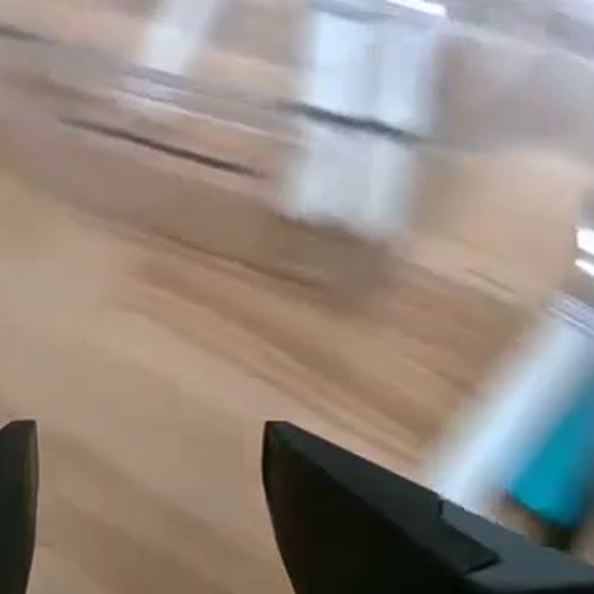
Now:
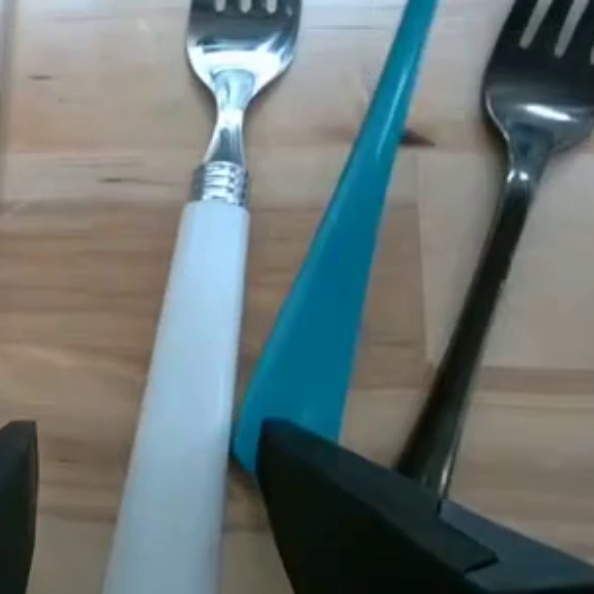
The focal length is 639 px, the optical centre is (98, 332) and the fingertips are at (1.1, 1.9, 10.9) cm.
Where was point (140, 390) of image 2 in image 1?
[458, 403]
